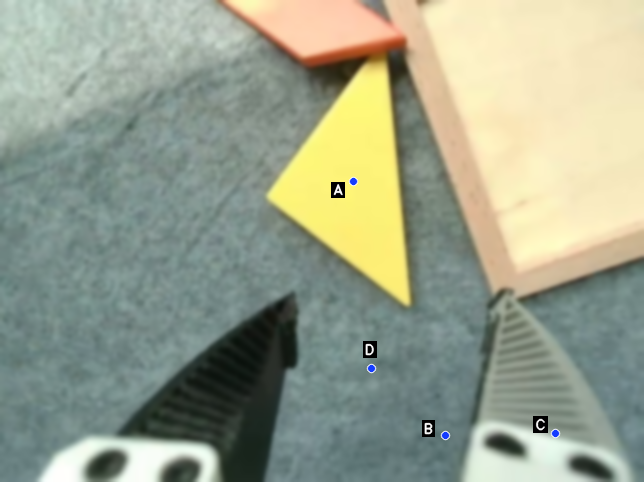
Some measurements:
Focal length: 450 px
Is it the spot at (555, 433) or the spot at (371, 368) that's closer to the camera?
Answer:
The spot at (555, 433)
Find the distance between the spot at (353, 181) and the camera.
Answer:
164 mm
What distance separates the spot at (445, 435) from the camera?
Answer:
189 mm
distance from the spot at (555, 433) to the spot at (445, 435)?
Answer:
124 mm
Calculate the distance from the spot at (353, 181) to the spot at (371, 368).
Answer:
78 mm
